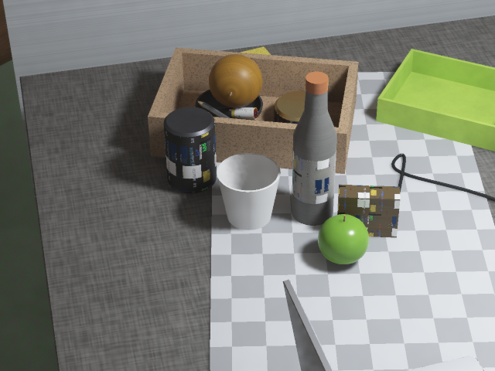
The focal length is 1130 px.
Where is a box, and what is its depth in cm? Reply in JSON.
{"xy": [372, 207], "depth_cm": 155.2}
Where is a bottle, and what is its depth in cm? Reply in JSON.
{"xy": [314, 156], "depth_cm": 153.0}
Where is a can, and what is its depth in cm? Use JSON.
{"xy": [190, 149], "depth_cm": 161.2}
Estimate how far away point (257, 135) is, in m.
1.682
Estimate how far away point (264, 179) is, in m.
1.617
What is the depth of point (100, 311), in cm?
147.7
